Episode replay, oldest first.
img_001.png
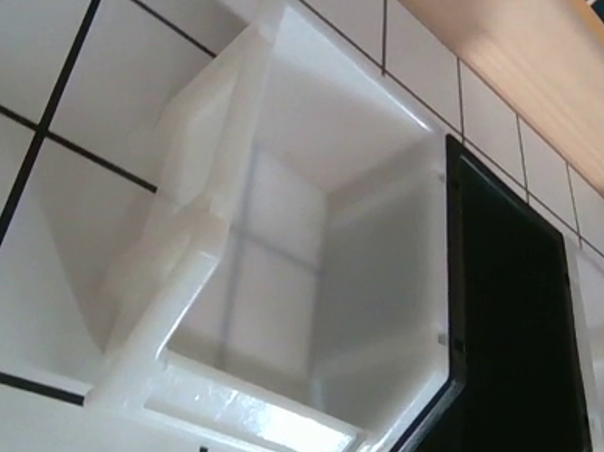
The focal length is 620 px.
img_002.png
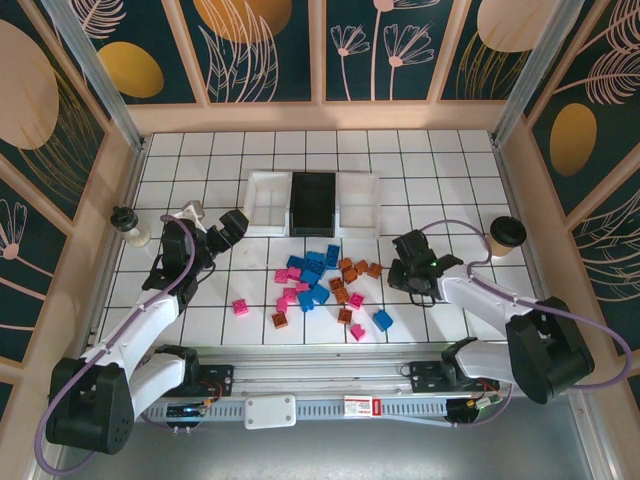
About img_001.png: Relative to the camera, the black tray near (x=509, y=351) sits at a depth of 0.36 m.
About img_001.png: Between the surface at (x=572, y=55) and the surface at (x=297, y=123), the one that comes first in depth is the surface at (x=297, y=123).
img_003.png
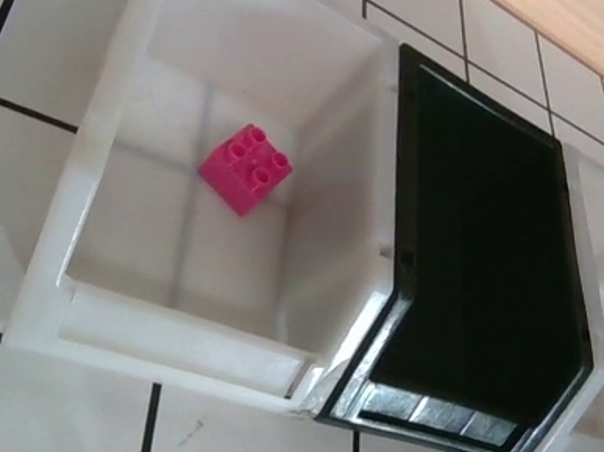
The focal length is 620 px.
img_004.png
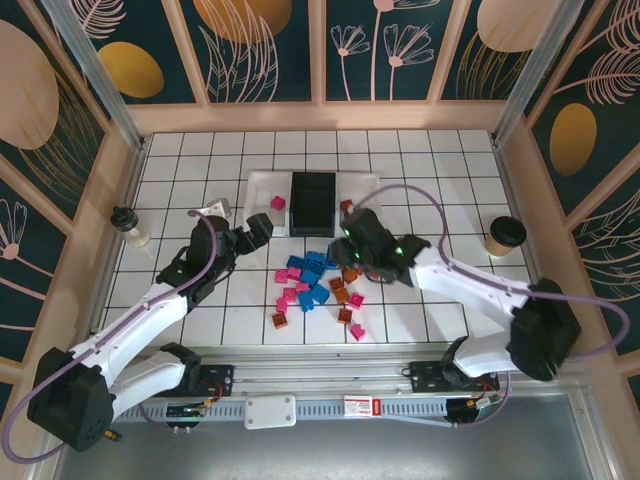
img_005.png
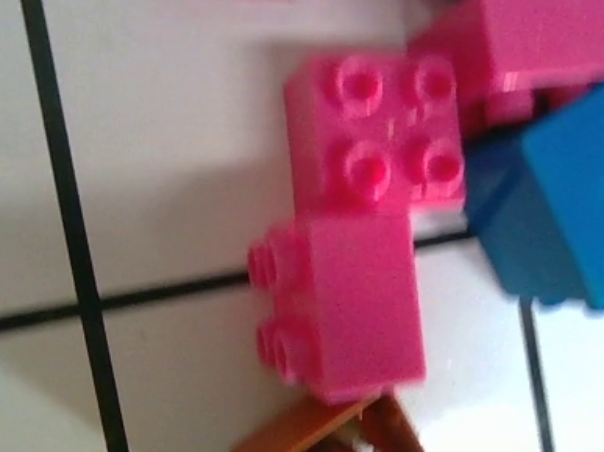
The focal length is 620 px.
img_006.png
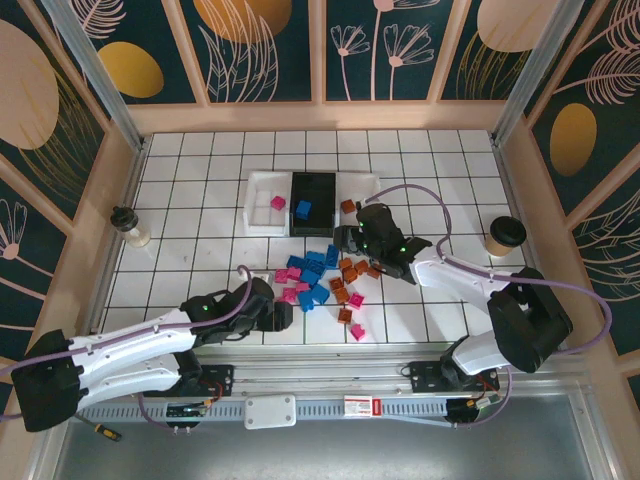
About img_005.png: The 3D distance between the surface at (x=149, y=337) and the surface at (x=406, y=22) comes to 0.09 m.
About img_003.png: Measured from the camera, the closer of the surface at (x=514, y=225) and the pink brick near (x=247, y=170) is the pink brick near (x=247, y=170).
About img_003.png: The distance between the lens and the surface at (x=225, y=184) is 0.30 m.
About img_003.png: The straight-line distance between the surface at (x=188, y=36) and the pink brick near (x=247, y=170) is 0.07 m.
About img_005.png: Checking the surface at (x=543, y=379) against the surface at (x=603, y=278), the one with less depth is the surface at (x=603, y=278).
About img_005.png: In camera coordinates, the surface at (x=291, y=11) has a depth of 0.14 m.
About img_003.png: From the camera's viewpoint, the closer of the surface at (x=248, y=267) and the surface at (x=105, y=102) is the surface at (x=105, y=102).
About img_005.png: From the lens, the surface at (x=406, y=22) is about 0.15 m away.
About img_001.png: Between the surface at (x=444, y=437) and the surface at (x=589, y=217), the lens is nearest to the surface at (x=444, y=437).
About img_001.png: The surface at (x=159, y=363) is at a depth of 0.20 m.
